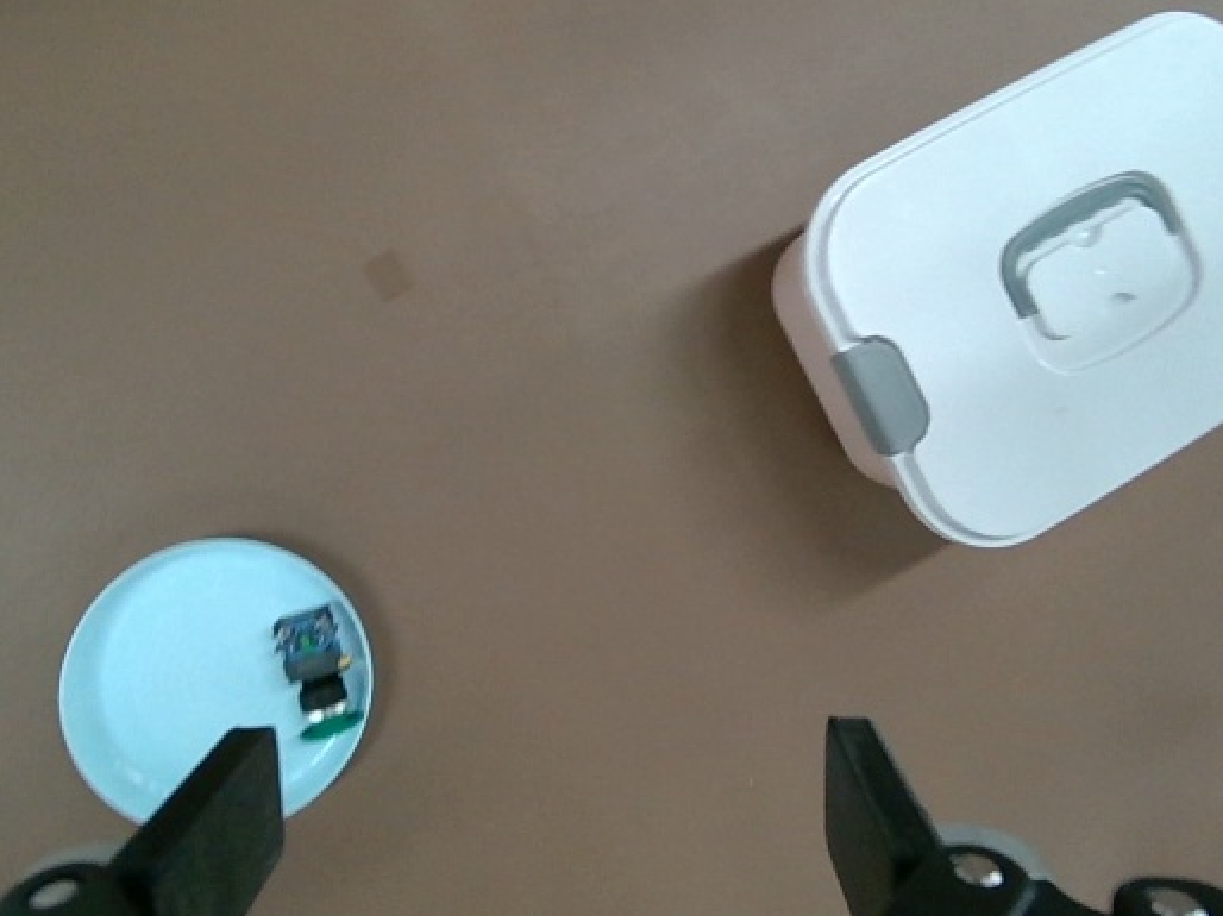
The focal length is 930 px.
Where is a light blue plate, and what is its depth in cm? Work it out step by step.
Pixel: (172, 662)
Endpoints: (59, 683), (373, 672)
Size in the image = √((373 - 59)² + (683 - 672)²) = 314 px
Real size ≈ 18.7 cm
Depth = focal length · real size / size in the image = 930 · 18.7 / 314 = 55.4 cm
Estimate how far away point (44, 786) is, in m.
0.571
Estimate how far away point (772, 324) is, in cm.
65.9
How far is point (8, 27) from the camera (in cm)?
57.6
